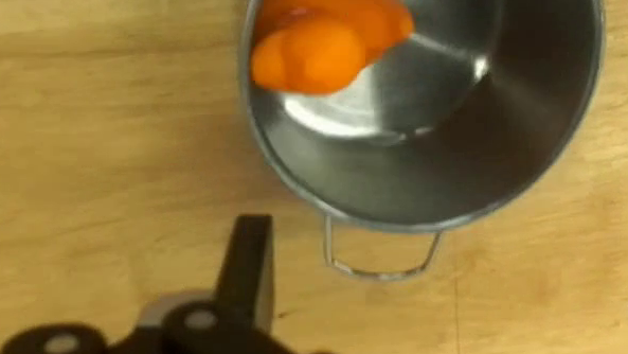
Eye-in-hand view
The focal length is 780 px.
> Tell me the distance from the camera to point (5, 353).
Roughly 108 mm
> Tell me the distance from the camera to point (370, 187).
Roughly 234 mm
> Tell me the distance from the camera to point (145, 23).
Roughly 248 mm
> Tell me the distance from the camera to point (559, 315).
Roughly 314 mm
